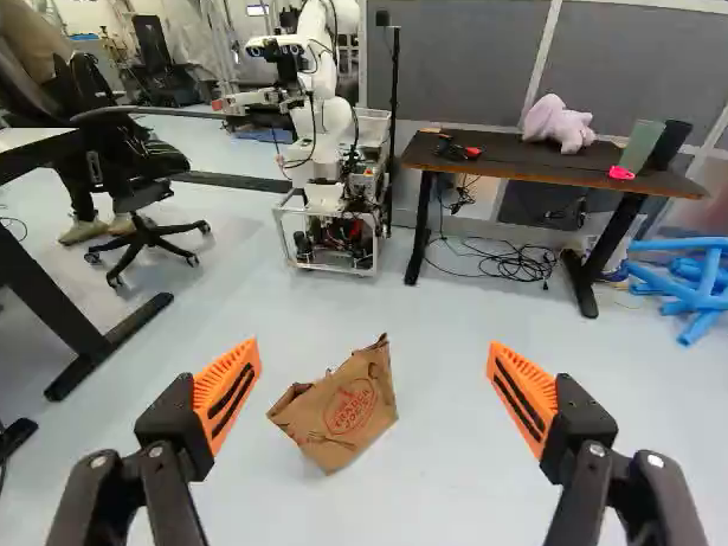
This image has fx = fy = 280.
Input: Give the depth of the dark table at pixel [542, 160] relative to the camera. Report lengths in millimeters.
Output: 1149mm
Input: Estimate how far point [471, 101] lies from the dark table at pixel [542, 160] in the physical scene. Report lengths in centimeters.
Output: 56.1cm
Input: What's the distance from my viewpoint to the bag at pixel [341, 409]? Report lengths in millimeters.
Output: 793mm
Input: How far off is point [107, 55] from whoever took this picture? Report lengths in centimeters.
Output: 486.4cm
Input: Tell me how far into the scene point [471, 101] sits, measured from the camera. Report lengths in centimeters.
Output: 147.3cm
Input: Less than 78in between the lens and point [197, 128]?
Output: no
